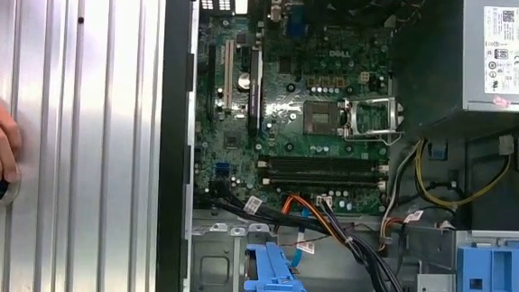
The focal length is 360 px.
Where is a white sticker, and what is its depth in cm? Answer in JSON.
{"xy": [506, 24], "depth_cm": 31.3}
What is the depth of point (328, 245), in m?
0.466
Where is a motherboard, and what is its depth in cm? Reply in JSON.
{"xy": [298, 110], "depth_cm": 45.0}
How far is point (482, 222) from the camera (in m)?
0.426
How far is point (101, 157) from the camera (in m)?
0.459
